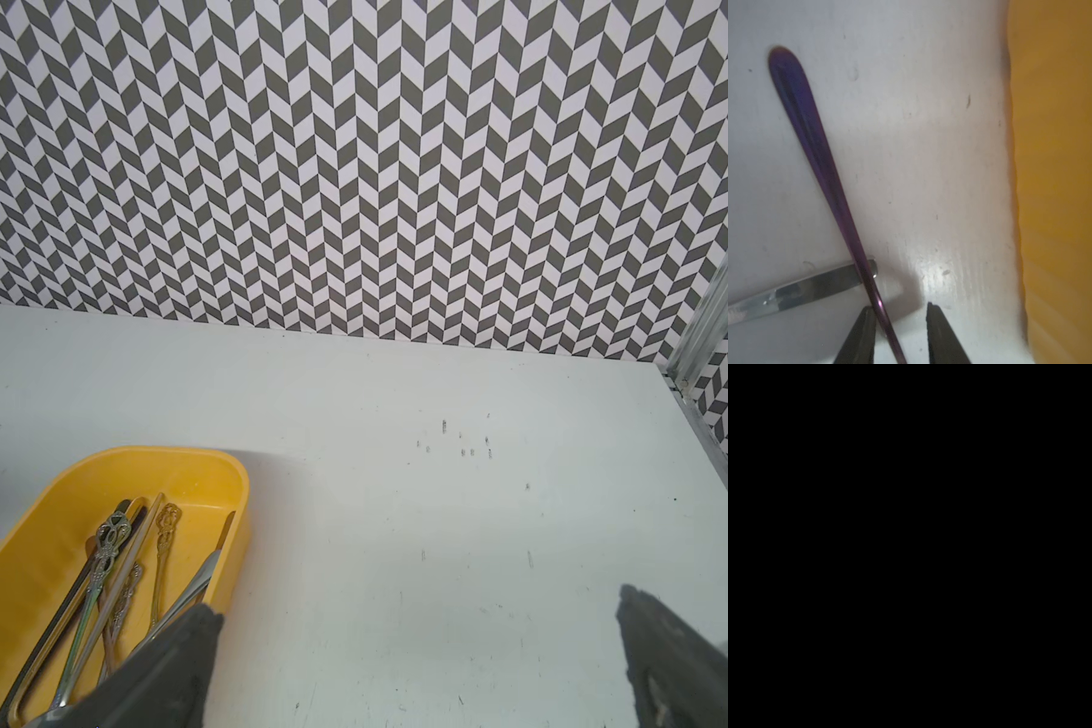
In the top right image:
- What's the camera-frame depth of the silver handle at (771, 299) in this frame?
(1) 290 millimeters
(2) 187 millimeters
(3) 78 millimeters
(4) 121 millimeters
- 3
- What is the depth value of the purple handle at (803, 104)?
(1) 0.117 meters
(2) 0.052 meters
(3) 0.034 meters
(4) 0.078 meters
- 4
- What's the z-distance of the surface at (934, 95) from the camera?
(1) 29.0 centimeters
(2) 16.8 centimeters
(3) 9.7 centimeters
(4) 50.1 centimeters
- 3
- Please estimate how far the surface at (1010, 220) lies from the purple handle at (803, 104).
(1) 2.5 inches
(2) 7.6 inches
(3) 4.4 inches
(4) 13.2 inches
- 3
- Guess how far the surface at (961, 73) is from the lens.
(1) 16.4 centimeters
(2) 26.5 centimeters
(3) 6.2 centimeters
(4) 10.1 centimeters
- 4
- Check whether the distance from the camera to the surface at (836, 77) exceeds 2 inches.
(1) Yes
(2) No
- 1
